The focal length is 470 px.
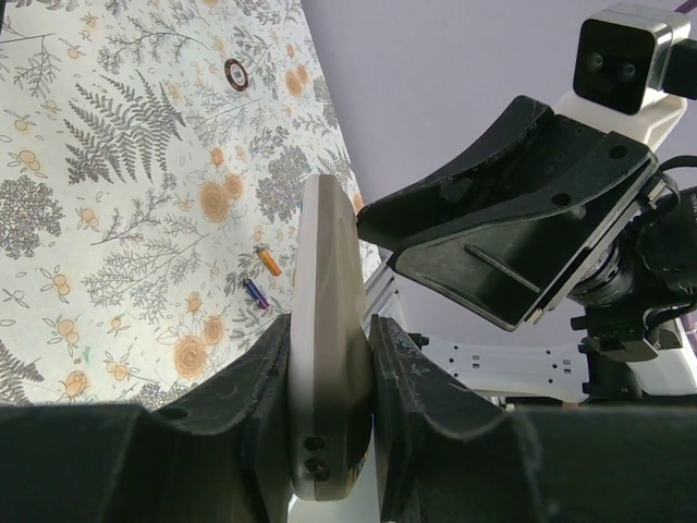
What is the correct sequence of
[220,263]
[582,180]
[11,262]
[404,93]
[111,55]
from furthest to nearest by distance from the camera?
[404,93]
[220,263]
[111,55]
[11,262]
[582,180]

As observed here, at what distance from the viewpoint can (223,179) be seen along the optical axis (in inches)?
21.34

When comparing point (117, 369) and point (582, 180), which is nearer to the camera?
point (582, 180)

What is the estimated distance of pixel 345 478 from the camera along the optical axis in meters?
0.11

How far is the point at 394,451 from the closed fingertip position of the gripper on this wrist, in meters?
0.07

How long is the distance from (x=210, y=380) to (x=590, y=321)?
0.31 meters

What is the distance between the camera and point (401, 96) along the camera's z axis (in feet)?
2.59

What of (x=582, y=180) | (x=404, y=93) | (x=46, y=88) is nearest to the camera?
(x=582, y=180)

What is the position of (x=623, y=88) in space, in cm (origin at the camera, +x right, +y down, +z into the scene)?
(13.4, -8.4, 22.8)

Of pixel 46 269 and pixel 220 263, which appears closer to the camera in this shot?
pixel 46 269

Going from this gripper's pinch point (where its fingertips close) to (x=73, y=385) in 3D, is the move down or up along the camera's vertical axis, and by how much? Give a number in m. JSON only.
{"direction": "down", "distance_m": 0.075}

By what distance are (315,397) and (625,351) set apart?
0.29m

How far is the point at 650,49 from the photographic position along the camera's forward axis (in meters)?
0.21

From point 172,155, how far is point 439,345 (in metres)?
0.38

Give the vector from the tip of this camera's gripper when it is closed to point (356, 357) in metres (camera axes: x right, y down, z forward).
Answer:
(0.005, 0.004, -0.029)

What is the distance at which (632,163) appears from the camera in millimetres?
199

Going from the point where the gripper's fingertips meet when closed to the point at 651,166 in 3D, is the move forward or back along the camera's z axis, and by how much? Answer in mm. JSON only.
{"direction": "forward", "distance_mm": 53}

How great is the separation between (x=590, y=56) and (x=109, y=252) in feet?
1.24

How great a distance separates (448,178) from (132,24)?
0.40 m

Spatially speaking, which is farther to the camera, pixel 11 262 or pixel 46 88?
pixel 46 88

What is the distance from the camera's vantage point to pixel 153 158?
0.46 metres

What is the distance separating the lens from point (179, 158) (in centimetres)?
48.6

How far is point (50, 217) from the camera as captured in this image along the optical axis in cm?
36.0

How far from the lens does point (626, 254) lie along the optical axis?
278mm

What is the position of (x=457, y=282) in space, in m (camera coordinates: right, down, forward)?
(0.049, 0.010, 0.211)

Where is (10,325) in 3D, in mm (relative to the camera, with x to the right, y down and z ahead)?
(-237, 45, 324)

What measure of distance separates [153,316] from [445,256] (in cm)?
32.4
